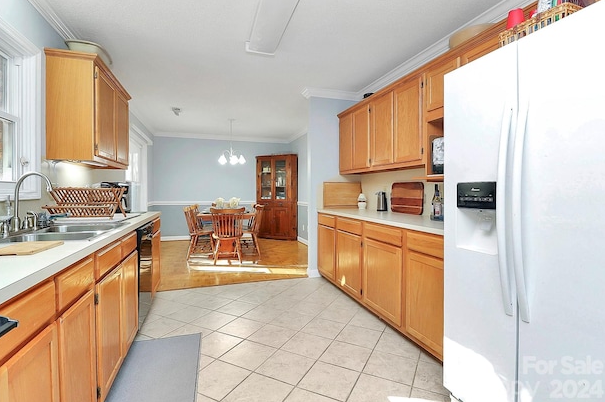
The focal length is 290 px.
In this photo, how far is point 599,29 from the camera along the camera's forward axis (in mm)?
905

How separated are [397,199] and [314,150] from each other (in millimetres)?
1265

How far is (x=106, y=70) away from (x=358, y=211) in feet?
9.09

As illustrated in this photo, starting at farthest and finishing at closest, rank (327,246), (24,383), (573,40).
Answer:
(327,246)
(573,40)
(24,383)

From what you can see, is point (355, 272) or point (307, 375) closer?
point (307, 375)

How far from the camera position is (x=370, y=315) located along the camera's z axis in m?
2.70

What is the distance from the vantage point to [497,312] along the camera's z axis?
1.22 m

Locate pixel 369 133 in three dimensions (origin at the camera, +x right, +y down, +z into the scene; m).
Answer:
(0.74, -0.75, 3.24)

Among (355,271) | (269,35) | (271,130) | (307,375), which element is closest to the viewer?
(307,375)

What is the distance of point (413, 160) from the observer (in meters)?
2.58

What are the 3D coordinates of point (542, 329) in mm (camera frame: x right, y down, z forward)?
(872, 466, 1051)

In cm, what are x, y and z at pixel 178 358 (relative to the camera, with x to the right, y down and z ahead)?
(-84, 107, 200)

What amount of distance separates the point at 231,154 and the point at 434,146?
4.50 m

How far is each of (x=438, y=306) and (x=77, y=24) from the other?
3.40 meters

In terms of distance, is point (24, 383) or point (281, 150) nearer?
point (24, 383)

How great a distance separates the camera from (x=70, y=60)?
218cm

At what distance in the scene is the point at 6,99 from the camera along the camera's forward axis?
1.91 metres

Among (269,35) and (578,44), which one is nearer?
(578,44)

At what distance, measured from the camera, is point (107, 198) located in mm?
2265

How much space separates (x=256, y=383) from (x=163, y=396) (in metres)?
0.51

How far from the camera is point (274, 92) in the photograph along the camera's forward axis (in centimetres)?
394

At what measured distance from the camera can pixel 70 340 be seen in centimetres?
109

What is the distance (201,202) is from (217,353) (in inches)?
209
